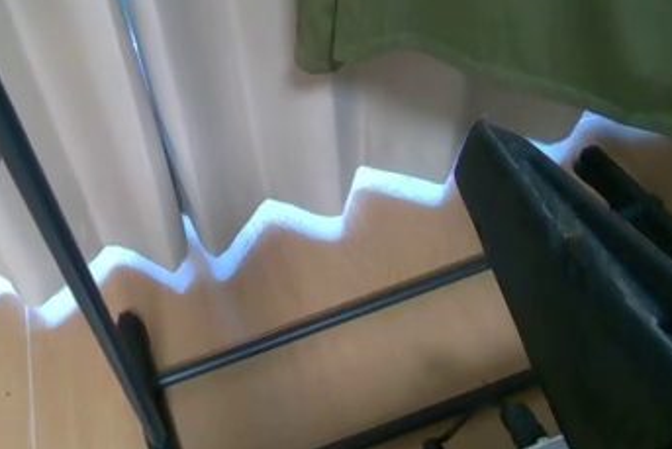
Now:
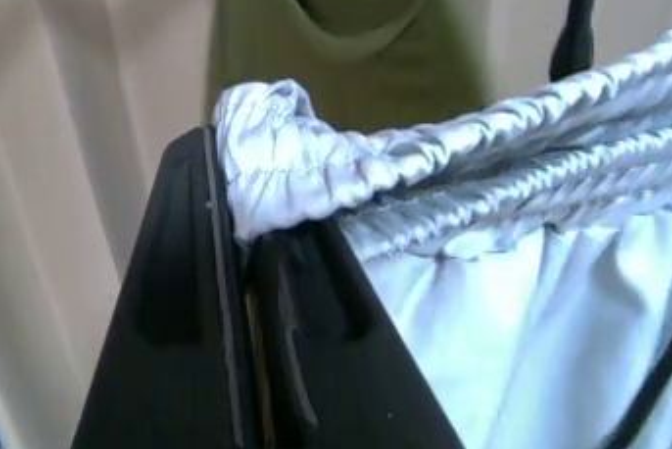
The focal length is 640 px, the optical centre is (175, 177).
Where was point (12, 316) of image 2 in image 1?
out of view
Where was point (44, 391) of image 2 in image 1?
[215, 5]
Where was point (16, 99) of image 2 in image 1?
out of view
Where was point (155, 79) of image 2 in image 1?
out of view
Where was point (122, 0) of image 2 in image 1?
out of view
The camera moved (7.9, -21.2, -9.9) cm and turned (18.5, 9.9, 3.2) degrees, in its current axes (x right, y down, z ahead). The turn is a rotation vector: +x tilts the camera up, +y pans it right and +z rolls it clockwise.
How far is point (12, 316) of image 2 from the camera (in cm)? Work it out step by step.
Same point in image 1: out of view, so can't triangulate
Depth by eye ≈ 69.6 cm
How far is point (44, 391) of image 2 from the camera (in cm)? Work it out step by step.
Same point in image 1: (215, 5)
Lens distortion: small
With the camera's turn undone = (215, 5) rotated by (-18.5, -9.9, -3.2) degrees = (100, 217)
Parallax in y = 217 − 391 = -174 px
Pixels from centre = 217 − 177 = 40 px
Depth = (focal length × move down − pixels from centre × move ahead) ÷ parallax = (640 × (-21.2) − 40 × (-9.9)) ÷ (-174) = (-13568 − (-396)) ÷ (-174) = -13172 ÷ (-174) = 75.7 cm
